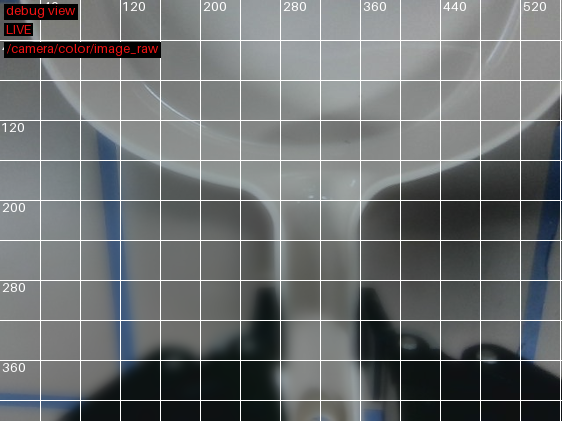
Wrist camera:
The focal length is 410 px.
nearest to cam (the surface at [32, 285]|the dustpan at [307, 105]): The dustpan at [307, 105]
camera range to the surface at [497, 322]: 236 millimetres
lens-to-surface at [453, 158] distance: 152 millimetres
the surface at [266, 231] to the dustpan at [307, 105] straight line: 72 millimetres
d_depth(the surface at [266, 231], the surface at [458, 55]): 33 millimetres
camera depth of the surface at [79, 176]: 226 millimetres
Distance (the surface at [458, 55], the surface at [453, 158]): 73 millimetres
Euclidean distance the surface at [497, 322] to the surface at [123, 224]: 221 millimetres
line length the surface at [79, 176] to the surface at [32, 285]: 75 millimetres
